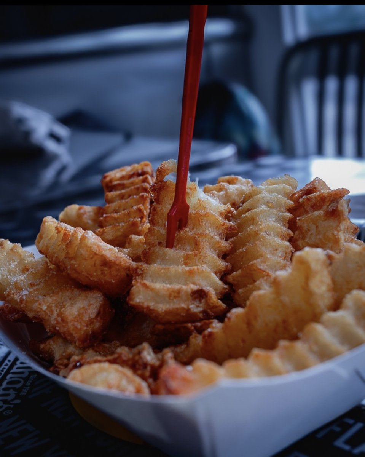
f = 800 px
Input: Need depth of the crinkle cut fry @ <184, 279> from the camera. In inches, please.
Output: 10.2 inches
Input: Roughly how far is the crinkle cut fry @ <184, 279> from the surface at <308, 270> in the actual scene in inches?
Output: 1.8 inches
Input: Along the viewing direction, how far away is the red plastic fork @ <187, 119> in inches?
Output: 10.4 inches
